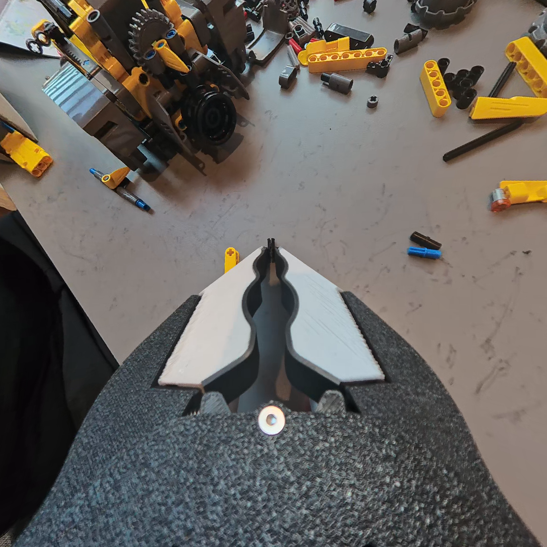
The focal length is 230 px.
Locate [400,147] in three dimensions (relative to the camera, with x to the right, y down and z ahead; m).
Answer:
(0.085, -0.085, 0.154)

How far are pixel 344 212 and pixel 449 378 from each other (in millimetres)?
110

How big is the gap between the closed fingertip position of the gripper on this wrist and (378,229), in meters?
0.069

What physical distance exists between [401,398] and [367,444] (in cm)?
1.9

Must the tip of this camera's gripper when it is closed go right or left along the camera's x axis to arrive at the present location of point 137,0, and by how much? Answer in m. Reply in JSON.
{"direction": "left", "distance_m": 0.075}

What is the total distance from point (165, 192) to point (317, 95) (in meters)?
0.140

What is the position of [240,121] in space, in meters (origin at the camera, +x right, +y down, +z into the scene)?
(-0.027, -0.122, 0.185)

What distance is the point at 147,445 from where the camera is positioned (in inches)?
1.86

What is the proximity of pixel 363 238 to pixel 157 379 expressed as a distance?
0.432ft

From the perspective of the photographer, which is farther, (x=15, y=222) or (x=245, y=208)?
(x=15, y=222)

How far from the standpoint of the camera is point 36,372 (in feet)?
0.848

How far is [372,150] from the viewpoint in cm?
15.7

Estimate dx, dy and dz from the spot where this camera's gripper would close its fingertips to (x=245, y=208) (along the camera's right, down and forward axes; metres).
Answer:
(-0.020, -0.033, 0.014)

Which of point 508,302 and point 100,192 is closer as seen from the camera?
point 508,302

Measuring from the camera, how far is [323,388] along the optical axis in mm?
67

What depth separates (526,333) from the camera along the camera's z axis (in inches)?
4.64

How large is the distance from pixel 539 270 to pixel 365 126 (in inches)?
5.27

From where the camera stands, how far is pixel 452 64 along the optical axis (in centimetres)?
15.9

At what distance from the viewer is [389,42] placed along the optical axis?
0.173 m

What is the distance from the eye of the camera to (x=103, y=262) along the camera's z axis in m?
0.180

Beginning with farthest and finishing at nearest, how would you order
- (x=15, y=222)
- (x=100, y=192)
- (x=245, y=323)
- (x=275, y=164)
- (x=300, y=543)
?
(x=15, y=222) → (x=100, y=192) → (x=275, y=164) → (x=245, y=323) → (x=300, y=543)

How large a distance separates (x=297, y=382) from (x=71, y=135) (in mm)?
300

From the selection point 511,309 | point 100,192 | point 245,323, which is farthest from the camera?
point 100,192

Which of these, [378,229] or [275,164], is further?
[275,164]

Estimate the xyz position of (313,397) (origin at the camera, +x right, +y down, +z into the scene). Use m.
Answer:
(0.013, 0.039, 0.073)

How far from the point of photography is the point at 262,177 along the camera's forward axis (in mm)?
170

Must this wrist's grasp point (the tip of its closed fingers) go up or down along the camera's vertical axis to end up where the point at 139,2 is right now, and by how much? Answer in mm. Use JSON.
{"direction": "up", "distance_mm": 136}
